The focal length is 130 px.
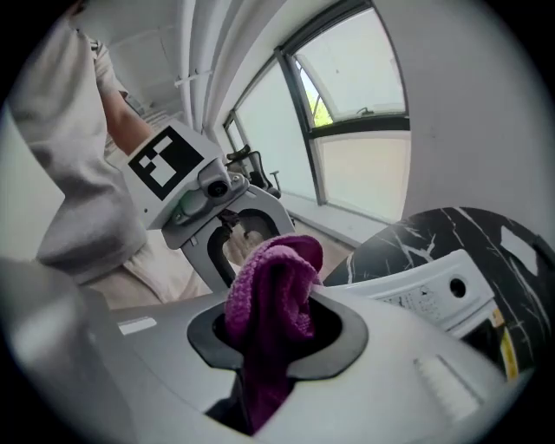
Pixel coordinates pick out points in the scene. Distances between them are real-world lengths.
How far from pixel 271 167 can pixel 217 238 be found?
228.5 centimetres

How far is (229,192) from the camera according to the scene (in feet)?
0.39

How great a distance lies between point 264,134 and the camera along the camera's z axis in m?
1.84

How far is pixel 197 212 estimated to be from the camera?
108mm

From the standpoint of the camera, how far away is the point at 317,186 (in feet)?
4.65

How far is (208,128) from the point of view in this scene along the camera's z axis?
2730 millimetres

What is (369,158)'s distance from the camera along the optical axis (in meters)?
0.85

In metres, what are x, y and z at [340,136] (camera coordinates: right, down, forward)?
(0.521, -0.703, 0.940)

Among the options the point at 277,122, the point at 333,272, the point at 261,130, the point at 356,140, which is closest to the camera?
the point at 333,272

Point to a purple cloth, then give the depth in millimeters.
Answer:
[270, 303], 64 millimeters

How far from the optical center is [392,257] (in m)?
0.19

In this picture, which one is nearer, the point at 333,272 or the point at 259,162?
the point at 333,272

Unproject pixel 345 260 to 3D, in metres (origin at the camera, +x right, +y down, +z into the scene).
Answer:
(0.130, 0.081, 0.232)

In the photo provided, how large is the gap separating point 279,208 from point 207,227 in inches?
2.97

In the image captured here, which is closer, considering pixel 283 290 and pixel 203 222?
pixel 283 290

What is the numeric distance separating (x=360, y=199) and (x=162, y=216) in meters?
1.40

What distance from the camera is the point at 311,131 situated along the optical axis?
1084 mm

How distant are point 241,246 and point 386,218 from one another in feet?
5.30
